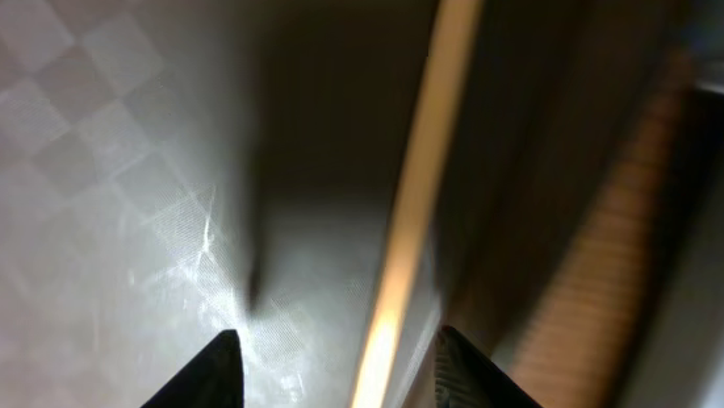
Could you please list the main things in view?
Gripper tips, an orange-tan stick, a grey surface, a brown striped area

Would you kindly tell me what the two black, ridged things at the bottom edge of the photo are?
The gripper's fingertips

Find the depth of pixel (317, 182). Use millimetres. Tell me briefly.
It's 95 millimeters away.

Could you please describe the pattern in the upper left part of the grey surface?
It has a checkered pattern of lighter and darker squares.

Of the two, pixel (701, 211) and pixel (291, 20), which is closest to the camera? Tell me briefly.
Should be pixel (291, 20).

